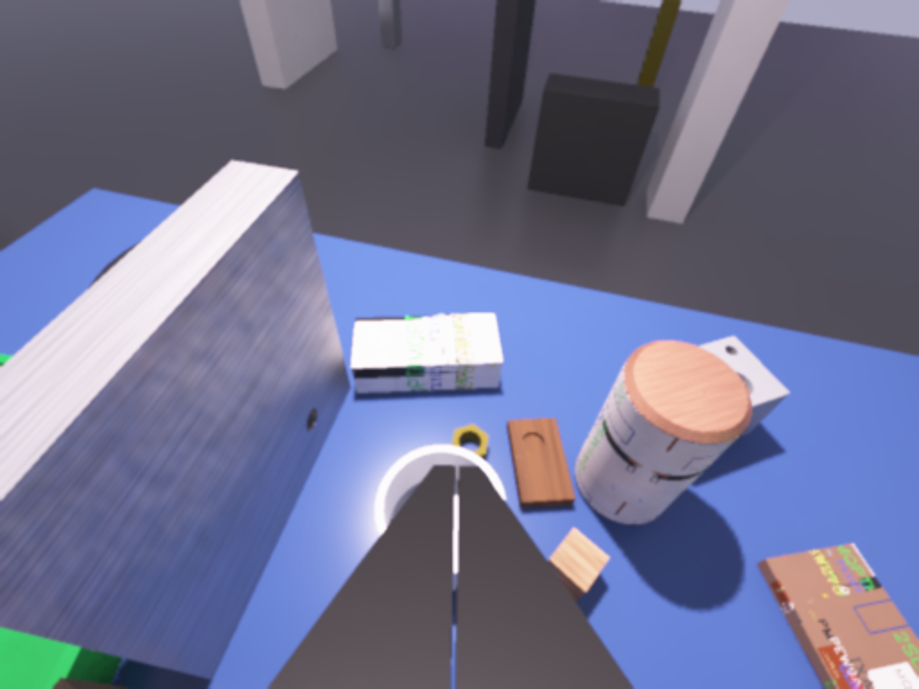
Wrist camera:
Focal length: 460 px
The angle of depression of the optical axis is 50°.
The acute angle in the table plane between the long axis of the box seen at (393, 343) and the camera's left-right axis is 4°.
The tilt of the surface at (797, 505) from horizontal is 0°.
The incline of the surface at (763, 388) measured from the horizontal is 0°.
